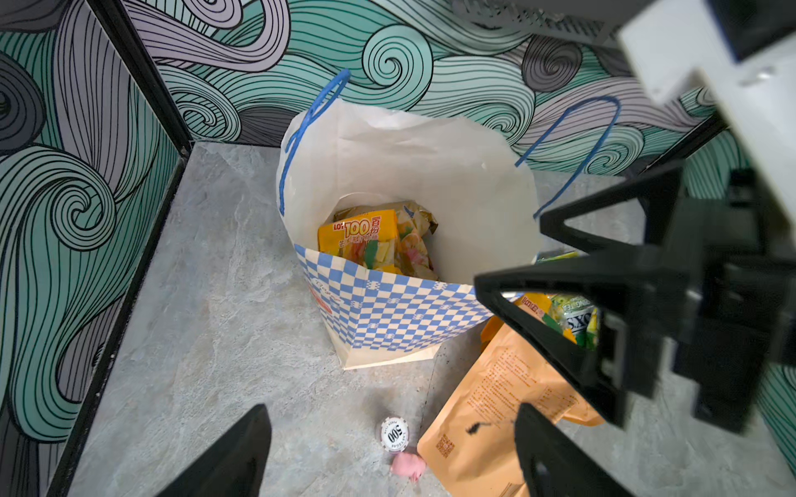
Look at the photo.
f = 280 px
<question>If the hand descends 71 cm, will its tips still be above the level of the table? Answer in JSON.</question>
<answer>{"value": false}</answer>
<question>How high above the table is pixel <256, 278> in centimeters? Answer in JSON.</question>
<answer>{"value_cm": 0.0}</answer>
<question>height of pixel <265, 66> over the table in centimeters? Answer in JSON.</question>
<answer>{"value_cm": 14.9}</answer>
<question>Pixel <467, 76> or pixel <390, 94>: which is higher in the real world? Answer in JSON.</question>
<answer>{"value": "pixel <467, 76>"}</answer>
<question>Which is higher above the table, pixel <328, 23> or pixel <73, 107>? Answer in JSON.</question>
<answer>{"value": "pixel <328, 23>"}</answer>
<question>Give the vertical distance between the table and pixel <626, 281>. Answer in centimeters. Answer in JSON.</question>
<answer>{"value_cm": 41.4}</answer>
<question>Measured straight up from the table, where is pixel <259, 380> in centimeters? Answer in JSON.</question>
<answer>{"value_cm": 0.0}</answer>
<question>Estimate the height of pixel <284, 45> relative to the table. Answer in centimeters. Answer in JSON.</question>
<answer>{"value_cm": 18.8}</answer>
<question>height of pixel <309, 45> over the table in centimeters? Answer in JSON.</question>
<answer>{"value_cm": 19.4}</answer>
